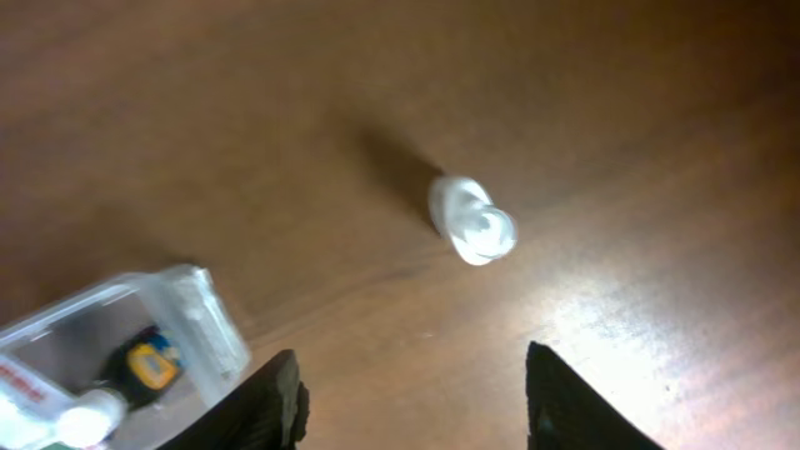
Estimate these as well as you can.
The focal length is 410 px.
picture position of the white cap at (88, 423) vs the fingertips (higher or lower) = lower
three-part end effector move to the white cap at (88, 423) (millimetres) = left by 198, down by 152 and forward by 108
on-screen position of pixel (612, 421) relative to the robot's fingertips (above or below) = below
